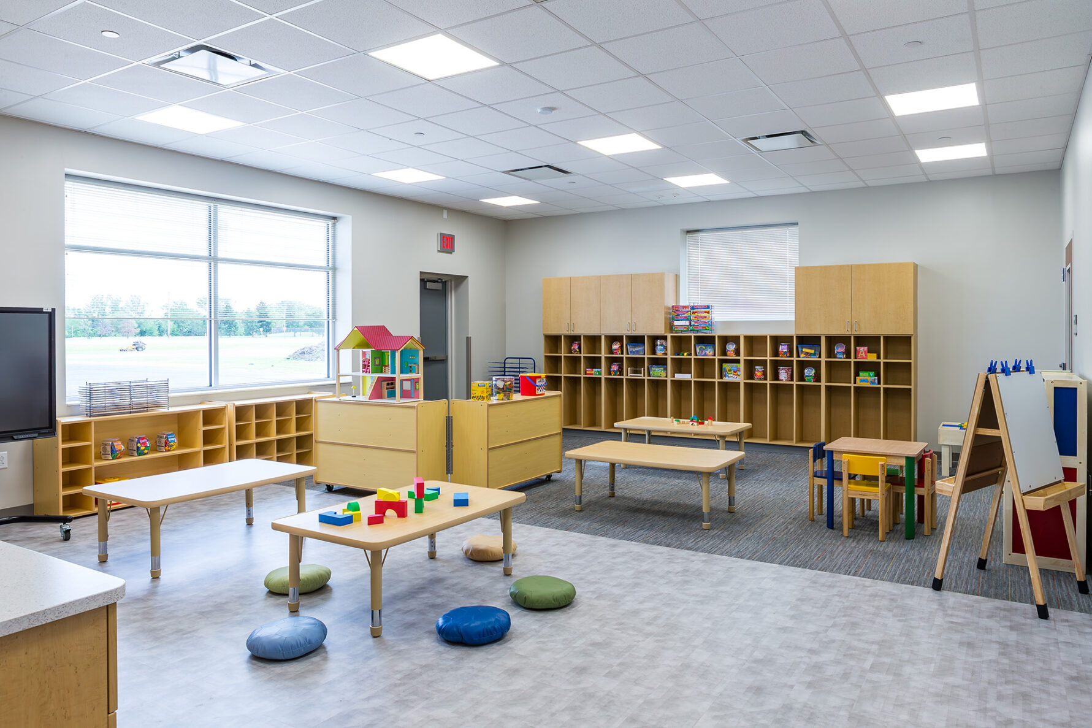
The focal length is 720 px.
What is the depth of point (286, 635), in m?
3.174
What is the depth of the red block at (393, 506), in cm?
383.6
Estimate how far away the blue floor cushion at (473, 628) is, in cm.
329.3
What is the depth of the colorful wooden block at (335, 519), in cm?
368.8
